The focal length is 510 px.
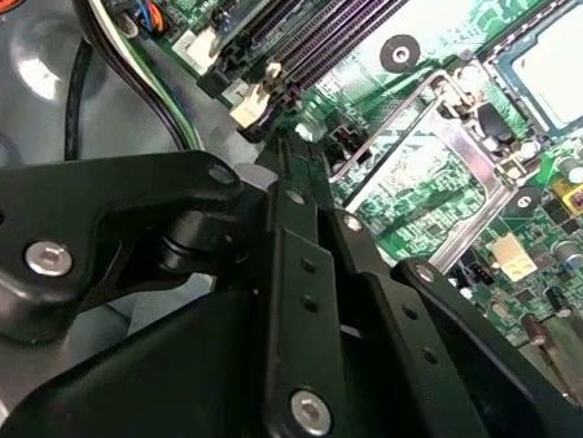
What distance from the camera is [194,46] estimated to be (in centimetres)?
12.6

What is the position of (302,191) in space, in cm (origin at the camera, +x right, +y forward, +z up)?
(0.3, 12.7, 0.7)

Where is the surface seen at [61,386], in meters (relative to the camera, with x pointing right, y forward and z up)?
(-0.027, 0.059, -0.020)

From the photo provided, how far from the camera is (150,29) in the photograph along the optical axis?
0.132 meters

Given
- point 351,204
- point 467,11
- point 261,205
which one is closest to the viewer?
point 261,205

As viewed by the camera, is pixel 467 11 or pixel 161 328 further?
pixel 467 11

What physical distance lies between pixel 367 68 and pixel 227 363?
11.0cm

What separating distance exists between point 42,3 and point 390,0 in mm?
103

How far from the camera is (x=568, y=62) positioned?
0.500 ft

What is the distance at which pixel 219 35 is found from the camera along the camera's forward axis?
12.3 cm

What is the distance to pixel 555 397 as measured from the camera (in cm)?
10.2

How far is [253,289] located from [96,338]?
0.150m

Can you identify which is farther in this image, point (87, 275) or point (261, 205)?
point (261, 205)

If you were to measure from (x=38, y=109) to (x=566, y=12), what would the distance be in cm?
16.6

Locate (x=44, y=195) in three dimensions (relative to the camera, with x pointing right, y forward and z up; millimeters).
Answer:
(-40, 79, 4)

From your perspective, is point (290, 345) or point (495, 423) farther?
point (495, 423)

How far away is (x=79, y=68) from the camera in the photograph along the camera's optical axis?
0.155 m

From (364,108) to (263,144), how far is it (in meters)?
0.038

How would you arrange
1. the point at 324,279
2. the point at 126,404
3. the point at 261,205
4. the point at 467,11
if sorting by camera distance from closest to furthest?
the point at 126,404 < the point at 324,279 < the point at 261,205 < the point at 467,11

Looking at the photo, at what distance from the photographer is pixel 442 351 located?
9.1cm

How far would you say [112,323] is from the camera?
0.727 ft

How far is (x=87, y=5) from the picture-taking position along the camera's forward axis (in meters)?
0.129

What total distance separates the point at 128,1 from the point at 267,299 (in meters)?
0.092
